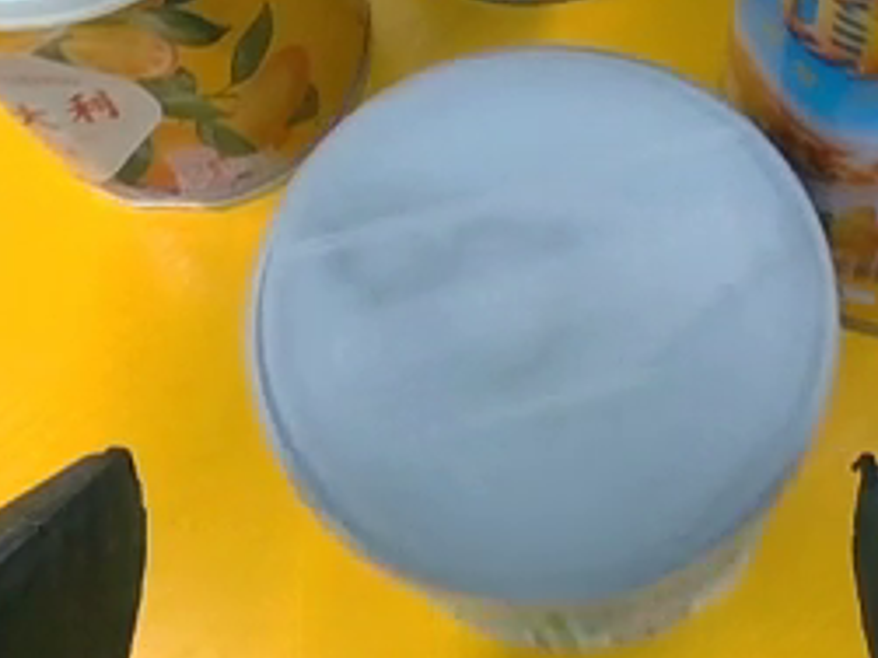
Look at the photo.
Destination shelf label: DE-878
For a 100 mm opening, is the grey-lidded small can at (536, 334) narrow enough? (yes/no) -> yes
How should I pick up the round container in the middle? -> Grip it gently around its sides and keep it upright, without pressing down on the top.
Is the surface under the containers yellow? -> Yes, the surface is bright yellow.
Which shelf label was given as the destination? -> The destination shelf label is DE-878.
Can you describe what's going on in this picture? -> A container with a round, pale blue-grey top sits in the middle of a yellow surface, seen from above. Part of a container decorated with fruit and leaves is at the upper left, and part of a blue and brown one is at the upper right. Dark gripper fingers show at the lower left and right edges.
